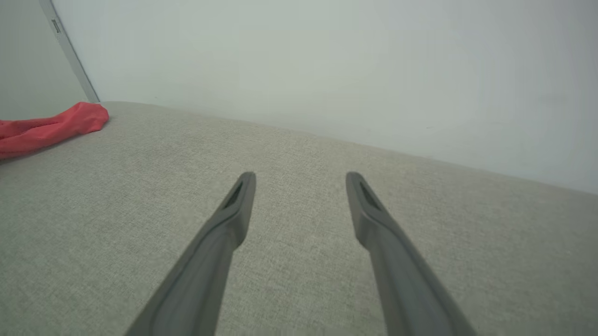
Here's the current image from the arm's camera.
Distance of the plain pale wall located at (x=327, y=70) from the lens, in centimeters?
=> 45.0 cm
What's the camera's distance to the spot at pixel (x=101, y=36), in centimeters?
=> 64.0 cm
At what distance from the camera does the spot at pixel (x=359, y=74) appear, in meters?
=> 0.431 m
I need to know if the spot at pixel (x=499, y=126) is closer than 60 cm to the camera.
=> yes
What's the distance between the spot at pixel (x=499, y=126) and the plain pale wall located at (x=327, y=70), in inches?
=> 12.8 in
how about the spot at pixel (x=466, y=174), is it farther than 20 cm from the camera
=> yes
